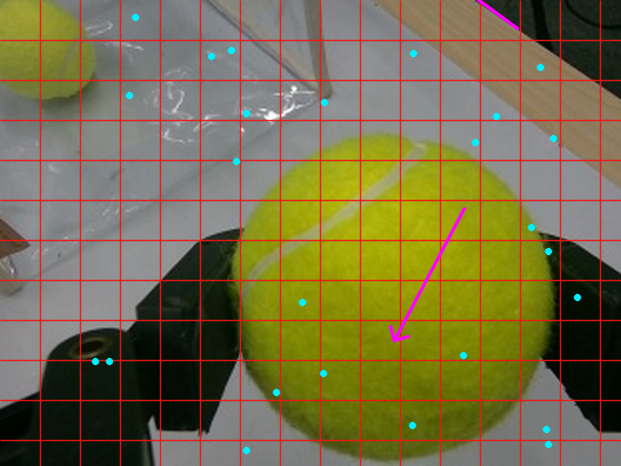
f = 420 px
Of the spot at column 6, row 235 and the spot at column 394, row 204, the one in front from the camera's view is the spot at column 394, row 204.
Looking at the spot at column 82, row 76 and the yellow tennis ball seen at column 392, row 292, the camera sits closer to the yellow tennis ball seen at column 392, row 292.
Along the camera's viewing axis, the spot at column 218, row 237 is 0.097 m out.
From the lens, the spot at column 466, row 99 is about 0.310 m away.
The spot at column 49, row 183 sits 0.300 m from the camera.
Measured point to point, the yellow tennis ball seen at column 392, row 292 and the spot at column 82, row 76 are 0.331 m apart.
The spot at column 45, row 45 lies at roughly 0.288 m from the camera.
